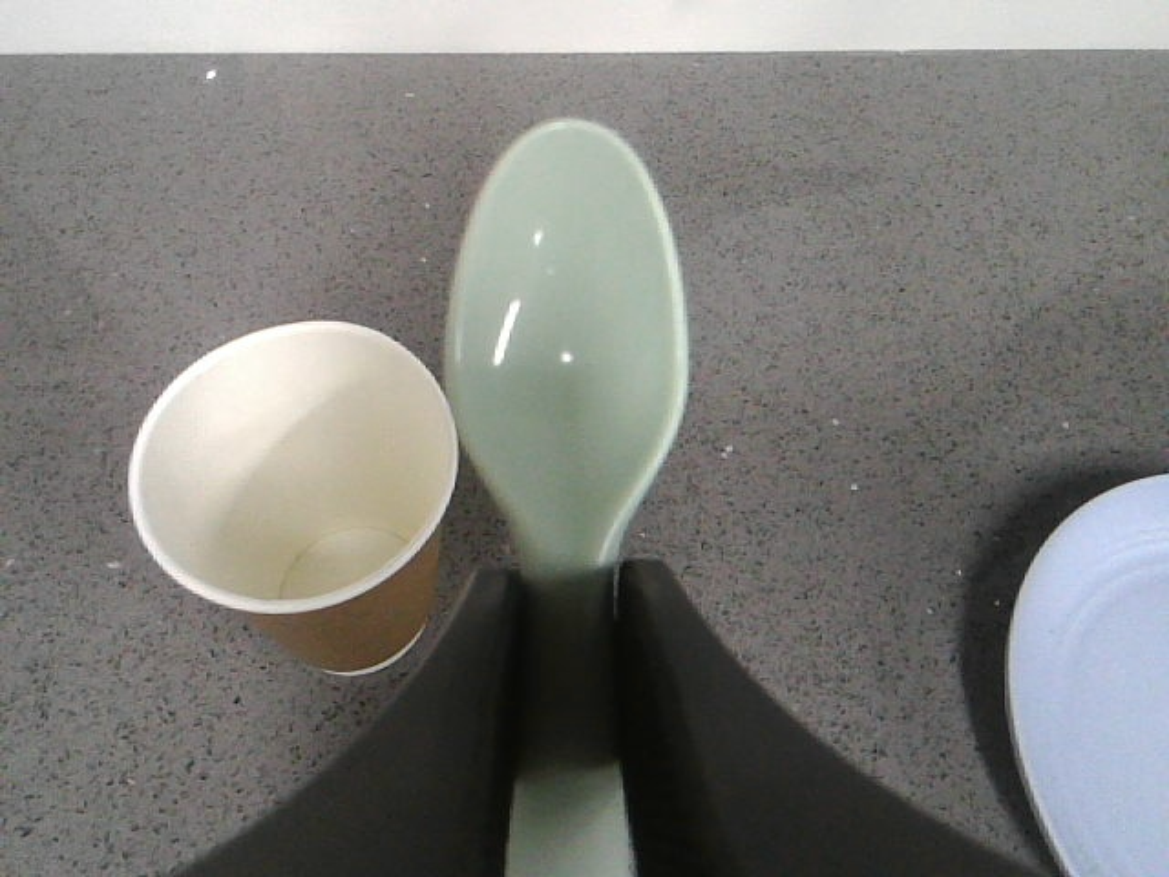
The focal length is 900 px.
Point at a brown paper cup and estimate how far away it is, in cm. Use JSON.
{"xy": [293, 466], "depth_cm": 29.5}
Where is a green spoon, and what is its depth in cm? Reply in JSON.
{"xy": [565, 348], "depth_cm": 13.1}
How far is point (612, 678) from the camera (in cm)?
10.8
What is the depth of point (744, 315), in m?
0.43
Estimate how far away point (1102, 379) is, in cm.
41.8
